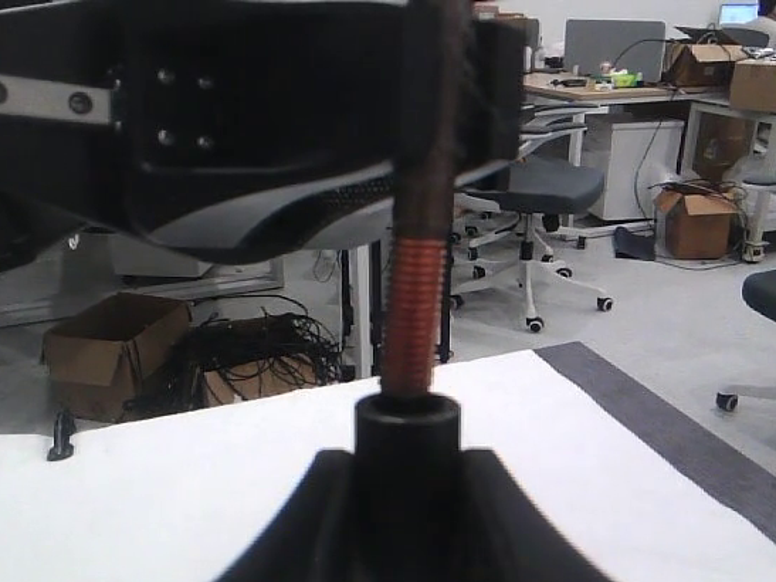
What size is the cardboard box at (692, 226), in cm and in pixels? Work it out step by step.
Real span ≈ 32.4 cm
Edge pixels: (659, 222), (729, 231)
Span in the image = √((729 - 659)² + (231 - 222)²) = 71 px
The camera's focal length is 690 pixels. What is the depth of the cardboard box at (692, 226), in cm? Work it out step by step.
Distance = focal length · real span / span in the image = 690 · 32.4 / 71 = 314.9 cm
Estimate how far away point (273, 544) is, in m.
0.086
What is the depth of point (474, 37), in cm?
10.3
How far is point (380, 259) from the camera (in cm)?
239.3
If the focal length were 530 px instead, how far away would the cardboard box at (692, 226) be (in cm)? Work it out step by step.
Distance = focal length · real span / span in the image = 530 · 32.4 / 71 = 241.9 cm
